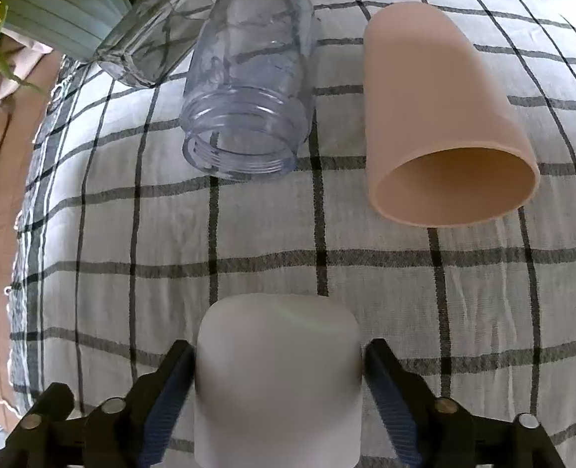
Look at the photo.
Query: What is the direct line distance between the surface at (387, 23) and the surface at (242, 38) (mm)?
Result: ~71 millimeters
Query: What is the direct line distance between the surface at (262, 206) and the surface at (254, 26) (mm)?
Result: ~97 millimeters
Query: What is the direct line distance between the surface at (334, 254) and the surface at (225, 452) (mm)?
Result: ~103 millimeters
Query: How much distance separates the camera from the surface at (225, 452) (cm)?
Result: ~8.0 centimeters
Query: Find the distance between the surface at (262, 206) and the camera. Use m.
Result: ~0.167 meters
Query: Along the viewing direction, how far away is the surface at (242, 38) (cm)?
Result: ~12.3 centimeters
